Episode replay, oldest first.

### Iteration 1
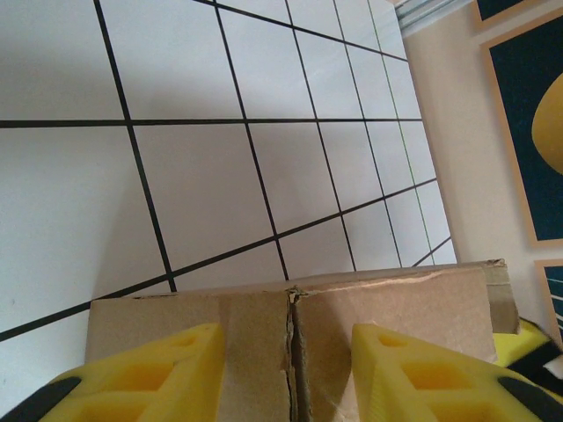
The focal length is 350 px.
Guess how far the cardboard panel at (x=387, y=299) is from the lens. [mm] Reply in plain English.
The cardboard panel at (x=387, y=299) is at a depth of 108 mm.
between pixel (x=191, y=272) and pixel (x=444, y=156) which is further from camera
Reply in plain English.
Of pixel (x=191, y=272) and pixel (x=444, y=156), the one farther from the camera is pixel (x=444, y=156).
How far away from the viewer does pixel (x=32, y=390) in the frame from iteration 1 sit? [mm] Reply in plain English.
Pixel (x=32, y=390) in the frame from iteration 1 has a depth from the camera of 164 mm.
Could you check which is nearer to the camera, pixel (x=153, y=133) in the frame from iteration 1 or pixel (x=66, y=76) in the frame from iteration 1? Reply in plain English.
Of pixel (x=153, y=133) in the frame from iteration 1 and pixel (x=66, y=76) in the frame from iteration 1, nearest the camera position is pixel (x=66, y=76) in the frame from iteration 1.

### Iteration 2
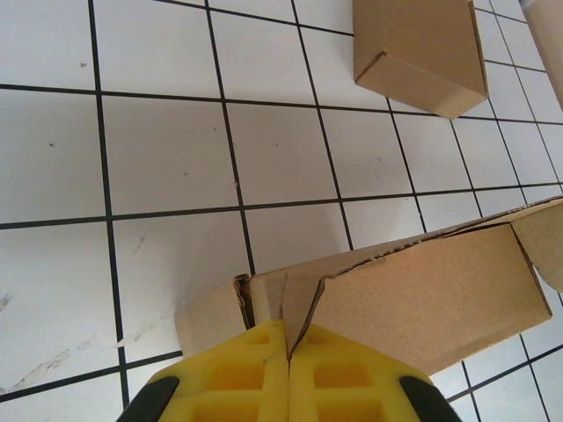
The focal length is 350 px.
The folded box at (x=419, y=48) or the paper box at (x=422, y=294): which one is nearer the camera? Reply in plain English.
Out of the folded box at (x=419, y=48) and the paper box at (x=422, y=294), closest to the camera is the paper box.
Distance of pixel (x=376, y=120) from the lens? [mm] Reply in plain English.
Relative to the camera, pixel (x=376, y=120) sits at a depth of 384 mm.
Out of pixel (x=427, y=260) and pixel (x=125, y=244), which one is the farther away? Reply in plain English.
Of pixel (x=427, y=260) and pixel (x=125, y=244), the camera is farther from pixel (x=125, y=244).

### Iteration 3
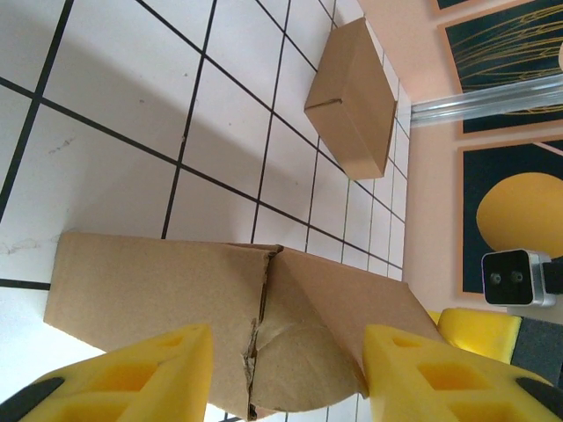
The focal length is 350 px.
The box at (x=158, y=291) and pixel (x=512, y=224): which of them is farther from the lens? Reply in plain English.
Of the pair the box at (x=158, y=291) and pixel (x=512, y=224), the one farther out is pixel (x=512, y=224).
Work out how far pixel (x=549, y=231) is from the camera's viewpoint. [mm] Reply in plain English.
Pixel (x=549, y=231) appears at a camera distance of 648 mm.
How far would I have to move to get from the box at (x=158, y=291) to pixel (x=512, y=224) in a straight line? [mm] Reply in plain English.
The vector from the box at (x=158, y=291) to pixel (x=512, y=224) has a length of 744 mm.

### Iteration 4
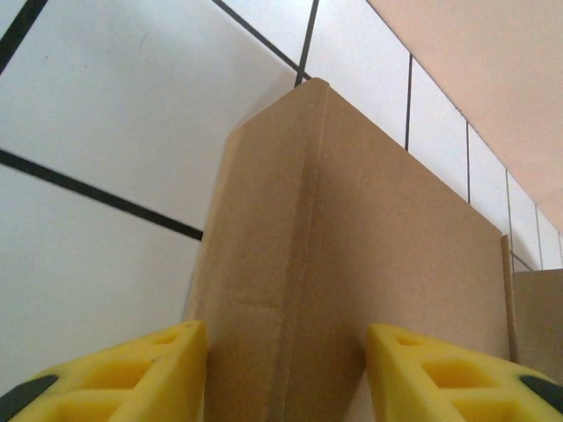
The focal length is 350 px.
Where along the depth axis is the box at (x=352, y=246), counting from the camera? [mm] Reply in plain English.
The camera sees the box at (x=352, y=246) at a depth of 98 mm.
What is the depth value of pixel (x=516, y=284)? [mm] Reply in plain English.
The distance from the camera to pixel (x=516, y=284) is 326 mm.
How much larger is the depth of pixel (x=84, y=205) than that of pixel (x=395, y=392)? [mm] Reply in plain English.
The range offset of pixel (x=84, y=205) beyond pixel (x=395, y=392) is 31 mm.
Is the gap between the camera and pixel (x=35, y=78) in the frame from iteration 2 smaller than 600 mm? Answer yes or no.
yes
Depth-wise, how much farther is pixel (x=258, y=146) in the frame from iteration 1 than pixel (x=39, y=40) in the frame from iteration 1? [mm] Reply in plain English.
Measured from the camera, pixel (x=258, y=146) in the frame from iteration 1 sits behind pixel (x=39, y=40) in the frame from iteration 1 by 106 mm.
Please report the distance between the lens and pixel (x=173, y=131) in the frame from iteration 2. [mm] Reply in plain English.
Pixel (x=173, y=131) in the frame from iteration 2 appears at a camera distance of 282 mm.
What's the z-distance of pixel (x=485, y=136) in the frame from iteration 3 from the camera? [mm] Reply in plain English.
From the lens, pixel (x=485, y=136) in the frame from iteration 3 is about 753 mm away.
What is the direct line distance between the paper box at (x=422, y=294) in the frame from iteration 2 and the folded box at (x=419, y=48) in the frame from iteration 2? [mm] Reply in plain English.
The segment joining the paper box at (x=422, y=294) in the frame from iteration 2 and the folded box at (x=419, y=48) in the frame from iteration 2 has a length of 329 mm.
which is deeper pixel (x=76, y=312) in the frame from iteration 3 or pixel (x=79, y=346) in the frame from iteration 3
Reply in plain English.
Between pixel (x=76, y=312) in the frame from iteration 3 and pixel (x=79, y=346) in the frame from iteration 3, the object deeper in the scene is pixel (x=79, y=346) in the frame from iteration 3.
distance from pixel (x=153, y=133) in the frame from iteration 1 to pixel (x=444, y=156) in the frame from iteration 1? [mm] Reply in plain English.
The actual distance between pixel (x=153, y=133) in the frame from iteration 1 and pixel (x=444, y=156) in the frame from iteration 1 is close to 519 mm.
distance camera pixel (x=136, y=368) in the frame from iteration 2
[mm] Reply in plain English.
The distance from the camera to pixel (x=136, y=368) in the frame from iteration 2 is 226 mm.
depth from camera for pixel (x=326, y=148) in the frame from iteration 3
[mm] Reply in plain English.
The range from the camera to pixel (x=326, y=148) in the frame from iteration 3 is 467 mm.
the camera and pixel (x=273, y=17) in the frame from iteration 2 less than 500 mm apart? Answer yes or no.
yes
